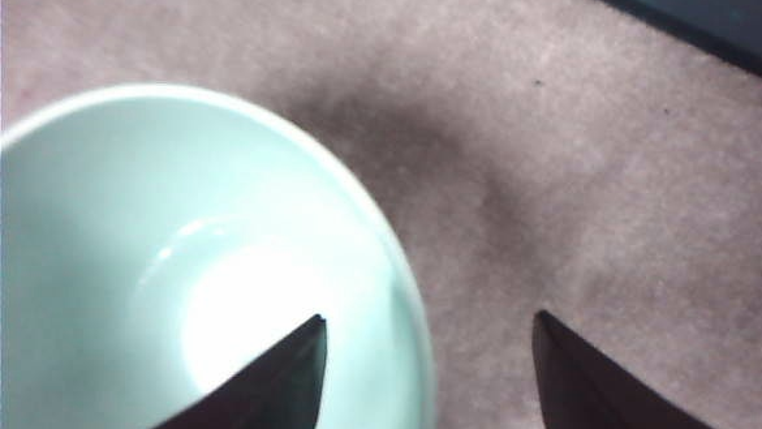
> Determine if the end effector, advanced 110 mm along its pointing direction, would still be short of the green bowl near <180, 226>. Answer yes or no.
no
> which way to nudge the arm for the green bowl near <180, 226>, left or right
left
